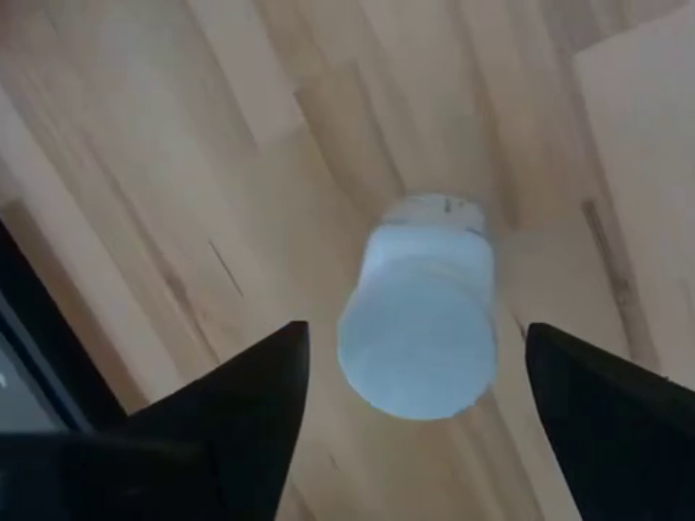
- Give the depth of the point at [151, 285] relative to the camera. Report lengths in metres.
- ~0.223 meters
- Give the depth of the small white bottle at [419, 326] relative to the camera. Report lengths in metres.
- ~0.119 meters
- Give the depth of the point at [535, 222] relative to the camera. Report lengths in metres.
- ~0.175 meters
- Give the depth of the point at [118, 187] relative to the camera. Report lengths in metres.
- ~0.211 meters
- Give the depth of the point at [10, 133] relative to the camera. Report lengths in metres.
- ~0.215 meters
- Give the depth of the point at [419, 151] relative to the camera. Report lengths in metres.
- ~0.177 meters
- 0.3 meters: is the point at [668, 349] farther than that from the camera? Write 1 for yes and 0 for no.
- 0
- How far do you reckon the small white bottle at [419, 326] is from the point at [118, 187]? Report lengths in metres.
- ~0.157 meters
